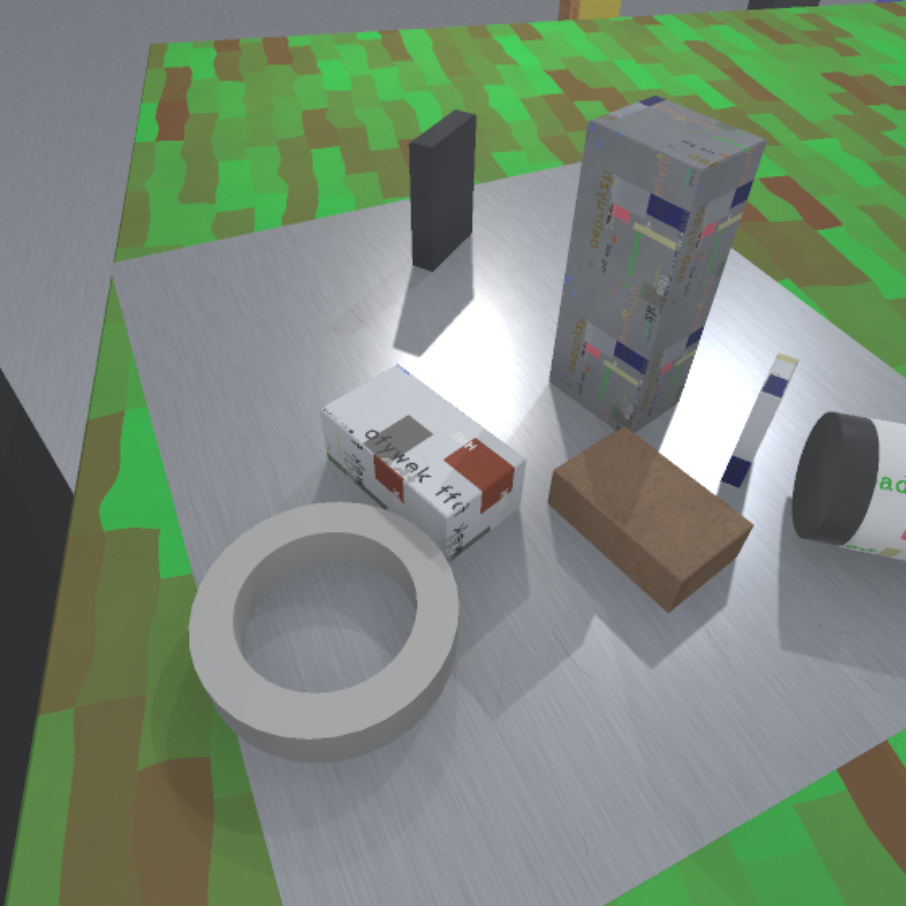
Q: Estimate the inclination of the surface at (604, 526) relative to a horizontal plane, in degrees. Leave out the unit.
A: 89
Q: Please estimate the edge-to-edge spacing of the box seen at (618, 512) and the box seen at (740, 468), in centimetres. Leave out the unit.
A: 3.2
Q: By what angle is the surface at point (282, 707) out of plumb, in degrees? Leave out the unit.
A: 90
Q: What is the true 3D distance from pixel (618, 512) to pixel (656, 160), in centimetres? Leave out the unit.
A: 15.3
